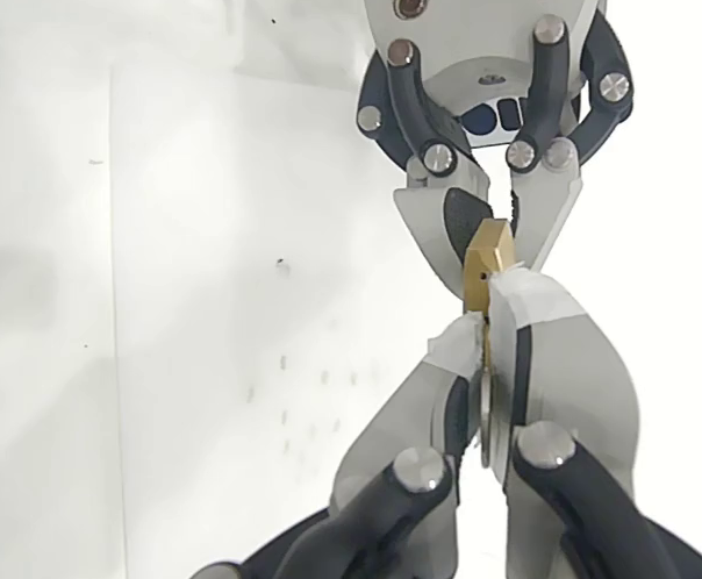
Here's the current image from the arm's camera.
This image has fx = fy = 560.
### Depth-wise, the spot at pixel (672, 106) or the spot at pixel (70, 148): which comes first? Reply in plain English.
Pretty sure it's the spot at pixel (70, 148).

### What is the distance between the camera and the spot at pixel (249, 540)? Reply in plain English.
Maybe 30.2cm.

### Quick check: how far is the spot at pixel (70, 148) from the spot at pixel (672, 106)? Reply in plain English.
approx 41.6cm

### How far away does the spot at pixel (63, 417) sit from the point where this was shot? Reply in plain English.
Estimated at 27.3cm.

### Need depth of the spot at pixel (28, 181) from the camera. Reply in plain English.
The spot at pixel (28, 181) sits about 26.4cm away.

